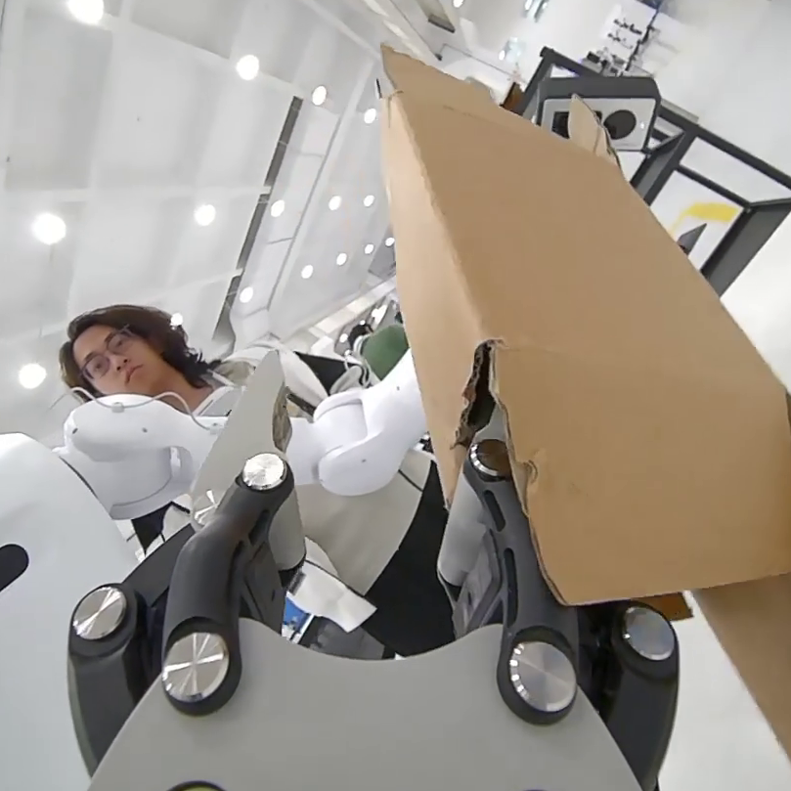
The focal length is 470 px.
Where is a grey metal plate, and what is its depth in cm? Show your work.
Location: (387, 769)
Opposite edges: (109, 749), (617, 749)
Size in the image = 617 − 109 = 508 px
Real size ≈ 5.8 cm
Distance from the camera = focal length × real size ÷ size in the image = 470 × 5.8 ÷ 508 = 5.4 cm
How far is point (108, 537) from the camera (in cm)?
37.4
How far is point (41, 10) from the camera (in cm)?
237.3
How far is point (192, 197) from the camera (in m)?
3.821
